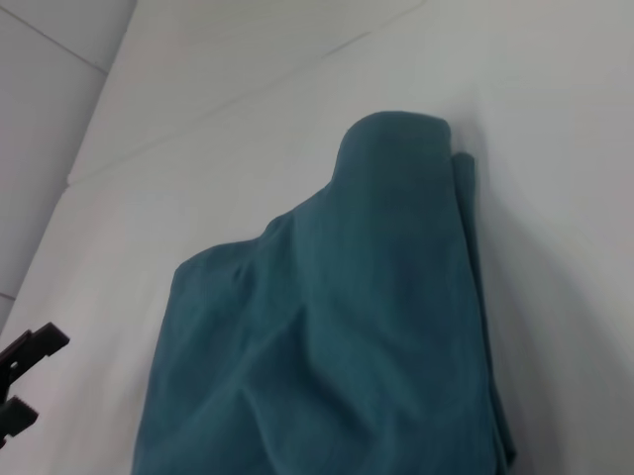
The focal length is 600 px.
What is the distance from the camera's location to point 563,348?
0.253 metres

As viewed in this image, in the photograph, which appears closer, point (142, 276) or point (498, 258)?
point (498, 258)

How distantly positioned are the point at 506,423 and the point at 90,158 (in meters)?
0.761

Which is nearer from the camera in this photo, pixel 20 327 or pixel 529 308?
pixel 529 308

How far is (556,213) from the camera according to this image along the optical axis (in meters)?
0.279

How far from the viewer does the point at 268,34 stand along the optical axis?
59.7cm

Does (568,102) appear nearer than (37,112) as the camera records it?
Yes

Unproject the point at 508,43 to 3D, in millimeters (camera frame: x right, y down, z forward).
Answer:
(107, -114, 349)

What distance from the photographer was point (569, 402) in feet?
0.797

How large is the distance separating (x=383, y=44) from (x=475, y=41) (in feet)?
0.293

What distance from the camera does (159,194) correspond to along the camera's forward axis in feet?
2.067

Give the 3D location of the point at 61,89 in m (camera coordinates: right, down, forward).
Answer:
(-0.414, -0.240, 0.963)

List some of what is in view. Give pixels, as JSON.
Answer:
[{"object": "shirt", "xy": [348, 347]}]

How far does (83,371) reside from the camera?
58.1 centimetres

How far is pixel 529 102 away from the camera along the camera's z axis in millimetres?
319

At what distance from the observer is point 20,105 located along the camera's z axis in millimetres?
915

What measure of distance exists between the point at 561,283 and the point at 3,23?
93.4 centimetres

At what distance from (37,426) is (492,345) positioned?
509 mm
